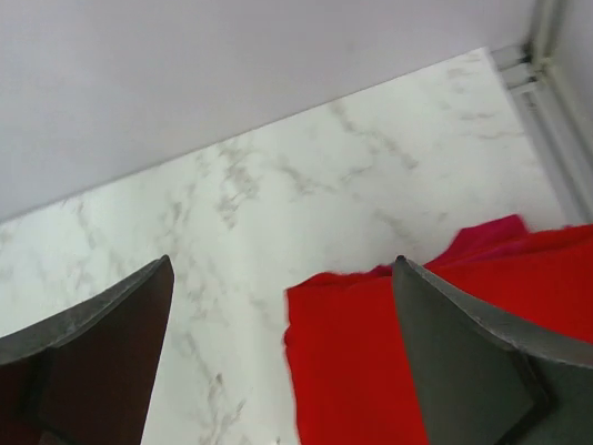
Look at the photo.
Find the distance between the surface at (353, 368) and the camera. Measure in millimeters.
325mm
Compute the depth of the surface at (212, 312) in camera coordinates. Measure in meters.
0.536m
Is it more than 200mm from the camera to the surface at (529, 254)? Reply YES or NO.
YES
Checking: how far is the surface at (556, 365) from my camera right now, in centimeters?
6.2cm
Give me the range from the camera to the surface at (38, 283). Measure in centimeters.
64.9cm
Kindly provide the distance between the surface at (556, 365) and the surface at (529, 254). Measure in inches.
10.6in
